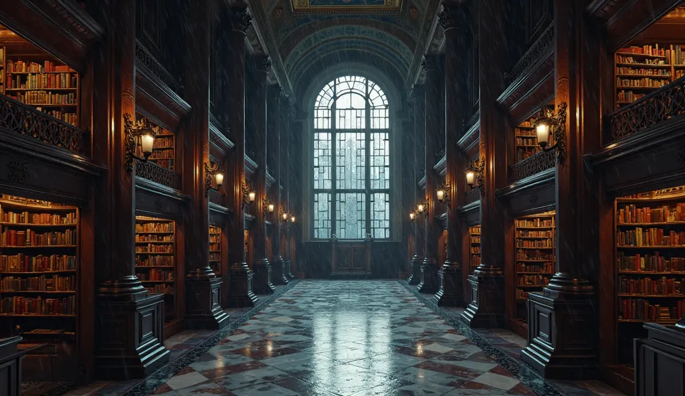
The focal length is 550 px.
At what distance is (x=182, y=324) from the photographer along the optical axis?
1166 cm

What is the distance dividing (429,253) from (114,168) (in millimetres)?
13503

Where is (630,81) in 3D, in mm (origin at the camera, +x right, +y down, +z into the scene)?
(4315, -1739, 8305)

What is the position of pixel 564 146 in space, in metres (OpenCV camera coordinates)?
(3.15, -0.74, 7.87)

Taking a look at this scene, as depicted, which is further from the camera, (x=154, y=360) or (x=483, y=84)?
(x=483, y=84)

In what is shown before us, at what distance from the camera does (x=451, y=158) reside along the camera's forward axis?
15914 millimetres

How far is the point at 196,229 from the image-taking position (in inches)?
473

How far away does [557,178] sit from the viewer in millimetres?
8062

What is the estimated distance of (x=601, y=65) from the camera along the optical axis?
24.7 feet

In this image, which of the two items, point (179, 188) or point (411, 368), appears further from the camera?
point (179, 188)

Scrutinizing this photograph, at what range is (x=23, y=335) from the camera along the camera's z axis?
7777 millimetres

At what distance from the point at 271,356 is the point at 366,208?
64.7 ft

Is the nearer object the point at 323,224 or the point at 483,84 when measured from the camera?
the point at 483,84

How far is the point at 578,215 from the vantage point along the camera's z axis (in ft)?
24.7

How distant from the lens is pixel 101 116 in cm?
786

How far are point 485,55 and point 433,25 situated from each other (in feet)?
19.8

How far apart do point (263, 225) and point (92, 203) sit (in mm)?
11164

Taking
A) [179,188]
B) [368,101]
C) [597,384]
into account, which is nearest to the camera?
[597,384]

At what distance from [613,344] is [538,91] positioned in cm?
481

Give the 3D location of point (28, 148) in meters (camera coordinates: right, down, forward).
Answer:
(-3.47, -0.54, 6.12)

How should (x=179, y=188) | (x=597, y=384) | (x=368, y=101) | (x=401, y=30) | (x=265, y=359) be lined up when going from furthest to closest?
(x=368, y=101) > (x=401, y=30) > (x=179, y=188) > (x=265, y=359) > (x=597, y=384)

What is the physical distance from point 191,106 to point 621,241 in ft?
29.3

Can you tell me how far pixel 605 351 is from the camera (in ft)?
23.4
